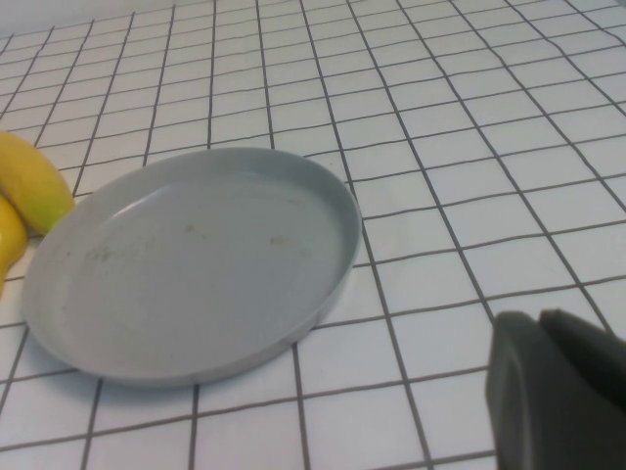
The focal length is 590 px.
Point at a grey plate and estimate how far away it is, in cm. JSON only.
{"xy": [197, 255], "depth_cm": 35.4}
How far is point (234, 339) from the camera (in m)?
0.300
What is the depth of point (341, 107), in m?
0.470
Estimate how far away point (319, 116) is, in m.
0.464
